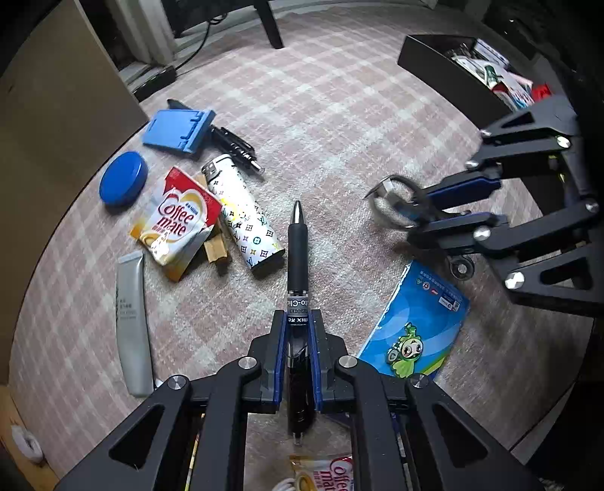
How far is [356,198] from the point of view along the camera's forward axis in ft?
0.461

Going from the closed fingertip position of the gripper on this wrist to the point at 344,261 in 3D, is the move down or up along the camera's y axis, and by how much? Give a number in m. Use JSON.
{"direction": "up", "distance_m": 0.030}

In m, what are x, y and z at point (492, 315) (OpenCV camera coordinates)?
(0.143, 0.045, 0.122)

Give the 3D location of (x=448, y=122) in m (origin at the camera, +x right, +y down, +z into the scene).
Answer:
(0.140, -0.123, 0.157)

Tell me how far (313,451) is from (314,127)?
221 mm

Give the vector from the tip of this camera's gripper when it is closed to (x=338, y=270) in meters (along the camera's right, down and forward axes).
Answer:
(0.023, -0.026, 0.001)

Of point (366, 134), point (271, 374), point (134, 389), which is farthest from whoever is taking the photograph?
point (366, 134)

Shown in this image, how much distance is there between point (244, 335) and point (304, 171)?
4.23 inches

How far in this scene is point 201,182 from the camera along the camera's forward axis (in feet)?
0.462

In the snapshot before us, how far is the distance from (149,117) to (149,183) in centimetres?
8.9

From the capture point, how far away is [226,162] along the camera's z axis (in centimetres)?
14.0

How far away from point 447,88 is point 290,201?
0.214 meters

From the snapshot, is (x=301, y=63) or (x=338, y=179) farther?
(x=301, y=63)

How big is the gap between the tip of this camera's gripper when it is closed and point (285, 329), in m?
0.024

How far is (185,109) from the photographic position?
0.483 ft

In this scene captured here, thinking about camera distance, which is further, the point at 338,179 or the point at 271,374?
the point at 338,179

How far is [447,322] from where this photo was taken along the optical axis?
0.119 m

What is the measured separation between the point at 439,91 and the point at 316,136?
165mm

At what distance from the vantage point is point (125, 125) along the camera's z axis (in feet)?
0.481

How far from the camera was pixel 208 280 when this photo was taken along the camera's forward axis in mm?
131

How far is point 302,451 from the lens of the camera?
4.16 inches

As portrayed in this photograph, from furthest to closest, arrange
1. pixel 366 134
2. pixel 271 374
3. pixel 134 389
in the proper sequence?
pixel 366 134 > pixel 134 389 > pixel 271 374

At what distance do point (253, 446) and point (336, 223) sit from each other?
5.97 inches

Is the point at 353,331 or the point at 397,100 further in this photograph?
the point at 397,100

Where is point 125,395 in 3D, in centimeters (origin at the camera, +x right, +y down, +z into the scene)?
(-12.4, 10.0, 10.6)

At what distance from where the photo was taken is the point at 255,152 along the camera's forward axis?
149 mm

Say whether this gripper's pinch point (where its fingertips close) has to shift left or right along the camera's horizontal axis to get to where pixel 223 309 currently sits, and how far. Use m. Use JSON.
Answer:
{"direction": "left", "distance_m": 0.043}
